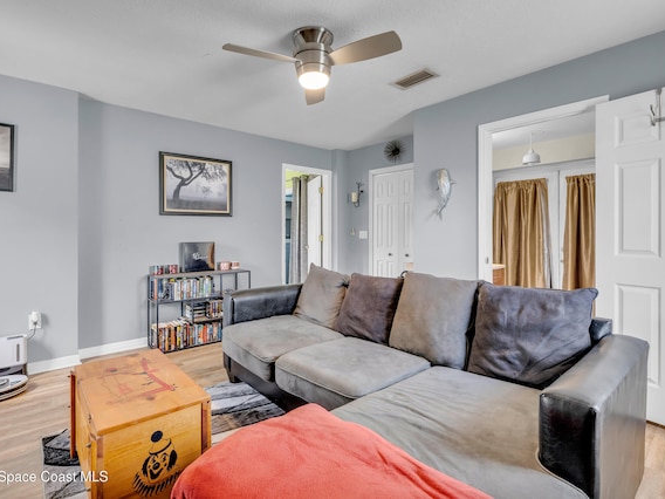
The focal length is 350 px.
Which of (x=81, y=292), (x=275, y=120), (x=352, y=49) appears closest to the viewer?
(x=352, y=49)

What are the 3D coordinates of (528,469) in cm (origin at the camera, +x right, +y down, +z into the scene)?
(57, 64, 105)

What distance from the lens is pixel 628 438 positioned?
132 centimetres

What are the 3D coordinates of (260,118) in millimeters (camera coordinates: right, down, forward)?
(-822, -1485, 4015)

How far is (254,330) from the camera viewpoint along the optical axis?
256cm

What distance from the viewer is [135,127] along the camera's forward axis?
371 cm

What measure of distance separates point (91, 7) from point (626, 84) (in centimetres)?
346

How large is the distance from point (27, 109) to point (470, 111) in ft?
12.8

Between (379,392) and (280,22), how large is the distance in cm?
219

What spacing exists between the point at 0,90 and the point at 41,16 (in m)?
1.24

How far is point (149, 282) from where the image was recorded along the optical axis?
3798 mm

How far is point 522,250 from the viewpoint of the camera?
528 centimetres

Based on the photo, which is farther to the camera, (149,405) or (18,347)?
(18,347)

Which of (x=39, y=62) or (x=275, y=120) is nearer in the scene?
(x=39, y=62)

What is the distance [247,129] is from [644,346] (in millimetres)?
4216

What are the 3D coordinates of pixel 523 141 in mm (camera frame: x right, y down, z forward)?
(2656, -1505, 4981)

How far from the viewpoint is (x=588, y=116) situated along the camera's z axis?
13.0ft

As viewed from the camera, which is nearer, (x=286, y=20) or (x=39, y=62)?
(x=286, y=20)

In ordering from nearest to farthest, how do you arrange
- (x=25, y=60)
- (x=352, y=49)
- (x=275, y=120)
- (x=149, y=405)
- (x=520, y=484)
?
(x=520, y=484) → (x=149, y=405) → (x=352, y=49) → (x=25, y=60) → (x=275, y=120)

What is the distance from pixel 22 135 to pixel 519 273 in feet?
19.8

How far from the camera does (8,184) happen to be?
2879 millimetres

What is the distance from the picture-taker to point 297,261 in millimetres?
6344

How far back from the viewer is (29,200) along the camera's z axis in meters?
2.98
